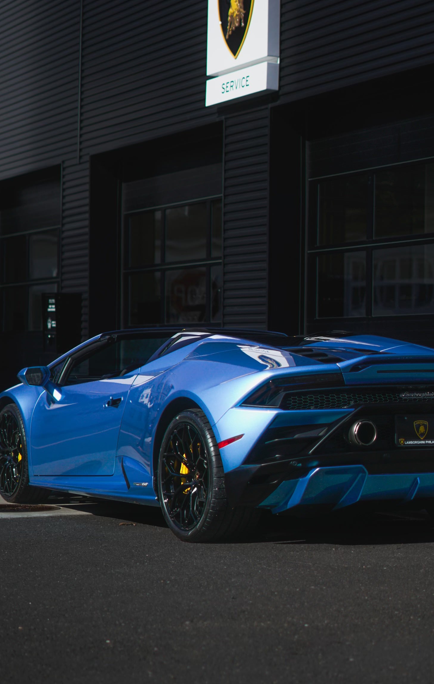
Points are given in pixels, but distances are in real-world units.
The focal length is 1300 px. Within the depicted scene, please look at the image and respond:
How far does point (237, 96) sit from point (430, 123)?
9.00 feet

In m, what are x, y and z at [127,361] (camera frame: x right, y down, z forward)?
(-1.25, 0.27, 18.13)

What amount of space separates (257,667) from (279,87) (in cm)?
1097

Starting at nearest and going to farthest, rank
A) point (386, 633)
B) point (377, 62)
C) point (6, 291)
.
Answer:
point (386, 633), point (377, 62), point (6, 291)

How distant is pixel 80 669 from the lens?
14.5 feet

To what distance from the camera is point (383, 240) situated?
13779 millimetres

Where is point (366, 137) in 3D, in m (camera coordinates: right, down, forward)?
(1.61, -2.20, 14.04)

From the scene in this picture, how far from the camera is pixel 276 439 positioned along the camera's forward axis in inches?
274

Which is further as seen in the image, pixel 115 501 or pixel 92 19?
pixel 92 19

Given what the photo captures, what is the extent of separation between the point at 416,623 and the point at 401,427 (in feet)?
7.02

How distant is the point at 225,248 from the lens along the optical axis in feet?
51.1

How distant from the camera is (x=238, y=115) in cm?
1530

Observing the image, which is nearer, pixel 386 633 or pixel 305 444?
pixel 386 633

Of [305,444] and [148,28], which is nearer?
[305,444]

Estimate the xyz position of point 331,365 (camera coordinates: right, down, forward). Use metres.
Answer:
(0.63, 0.13, 7.15)

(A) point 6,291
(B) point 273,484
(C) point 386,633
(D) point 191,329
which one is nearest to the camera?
(C) point 386,633

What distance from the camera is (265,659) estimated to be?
4510 millimetres

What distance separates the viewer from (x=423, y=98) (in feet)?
43.5

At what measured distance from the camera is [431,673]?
4325mm

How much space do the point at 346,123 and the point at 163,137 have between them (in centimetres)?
332

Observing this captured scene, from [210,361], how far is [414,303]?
6160 millimetres

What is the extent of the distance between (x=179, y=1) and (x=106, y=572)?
37.7 ft

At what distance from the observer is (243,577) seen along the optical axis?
6.20 metres
